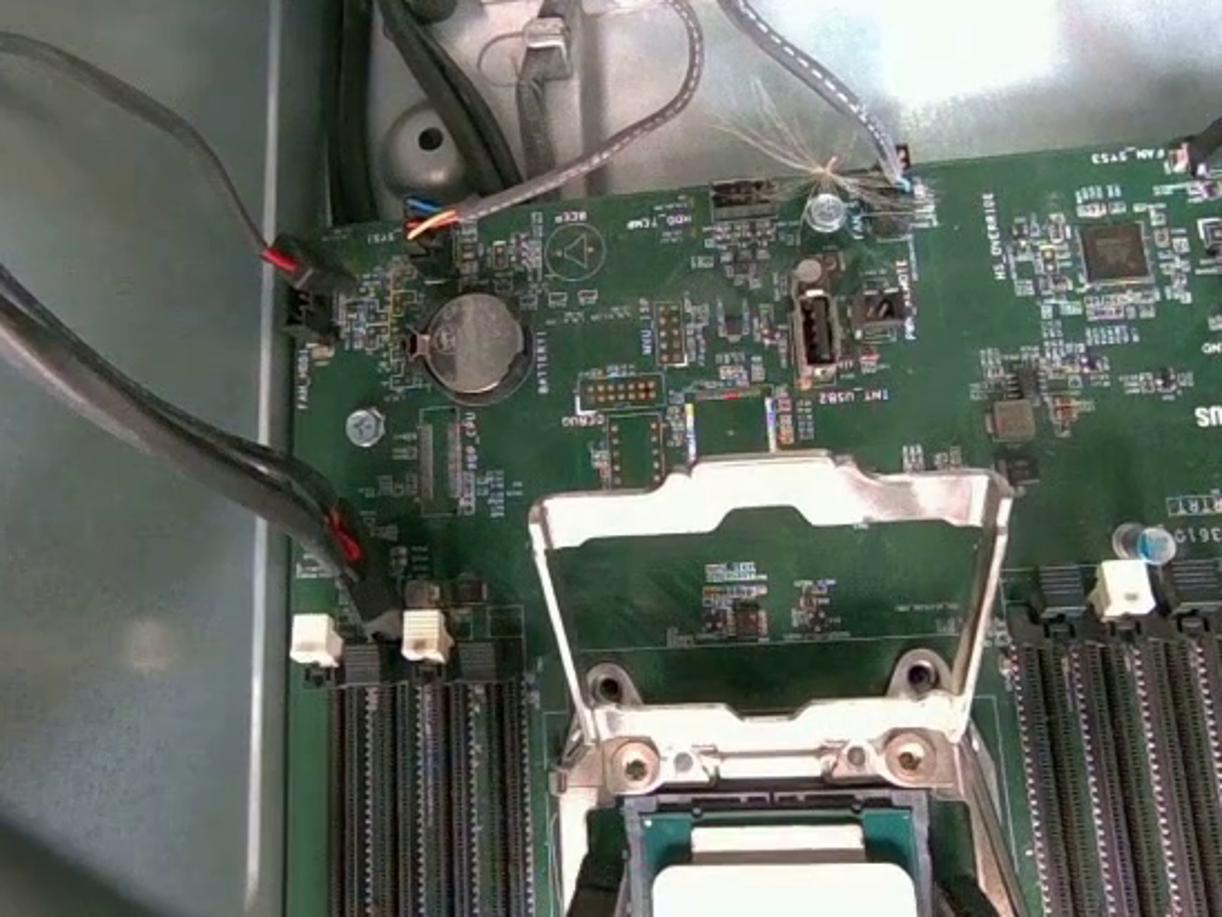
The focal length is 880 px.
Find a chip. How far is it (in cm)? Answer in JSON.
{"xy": [1116, 253], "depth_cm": 16.5}
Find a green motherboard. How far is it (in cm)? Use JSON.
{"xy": [1075, 324], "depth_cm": 16.3}
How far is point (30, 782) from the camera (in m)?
0.11
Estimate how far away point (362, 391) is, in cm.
17.9
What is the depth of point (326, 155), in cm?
20.7
